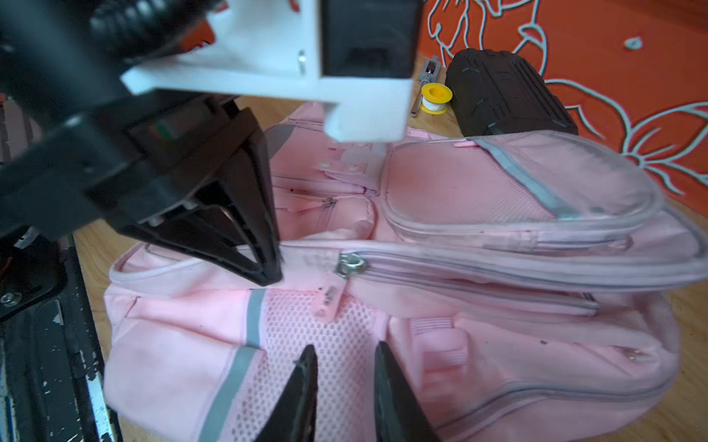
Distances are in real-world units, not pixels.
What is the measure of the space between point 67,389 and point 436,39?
0.799 meters

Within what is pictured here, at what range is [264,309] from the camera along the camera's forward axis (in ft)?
0.487

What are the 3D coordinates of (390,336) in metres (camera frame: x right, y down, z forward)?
(0.025, 0.064, 0.138)

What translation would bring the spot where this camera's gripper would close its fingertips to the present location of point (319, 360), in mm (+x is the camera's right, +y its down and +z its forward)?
(-13, 20, 33)

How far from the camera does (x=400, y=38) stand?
6.9 centimetres

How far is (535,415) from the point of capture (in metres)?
0.140

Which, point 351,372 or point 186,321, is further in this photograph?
point 186,321

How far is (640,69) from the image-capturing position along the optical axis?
376 mm

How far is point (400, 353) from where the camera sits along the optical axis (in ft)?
0.444

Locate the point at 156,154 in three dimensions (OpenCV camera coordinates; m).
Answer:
(-0.056, -0.016, 0.072)

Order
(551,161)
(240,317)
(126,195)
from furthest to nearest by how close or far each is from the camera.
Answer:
1. (551,161)
2. (240,317)
3. (126,195)

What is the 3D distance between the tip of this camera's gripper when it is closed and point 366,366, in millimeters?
43

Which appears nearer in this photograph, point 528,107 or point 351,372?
point 351,372

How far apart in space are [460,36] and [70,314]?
0.768 m

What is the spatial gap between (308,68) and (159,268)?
0.144 meters

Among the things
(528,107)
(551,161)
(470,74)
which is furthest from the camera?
(470,74)

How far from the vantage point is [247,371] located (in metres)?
0.136

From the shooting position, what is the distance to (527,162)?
207mm

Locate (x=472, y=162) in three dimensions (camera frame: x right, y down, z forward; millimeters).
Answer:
(114, -42, 222)

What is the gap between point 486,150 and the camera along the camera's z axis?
23.4 cm

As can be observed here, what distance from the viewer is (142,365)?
14.7cm

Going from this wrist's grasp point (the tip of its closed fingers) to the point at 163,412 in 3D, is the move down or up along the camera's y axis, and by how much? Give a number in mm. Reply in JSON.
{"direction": "down", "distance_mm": 51}

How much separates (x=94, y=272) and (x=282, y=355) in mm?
288

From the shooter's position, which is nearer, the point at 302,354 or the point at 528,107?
the point at 302,354

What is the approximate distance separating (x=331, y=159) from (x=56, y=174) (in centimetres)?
19.9

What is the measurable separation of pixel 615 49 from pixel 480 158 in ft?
1.280

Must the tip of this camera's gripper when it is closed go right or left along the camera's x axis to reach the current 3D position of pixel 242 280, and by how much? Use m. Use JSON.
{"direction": "left", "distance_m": 0.062}
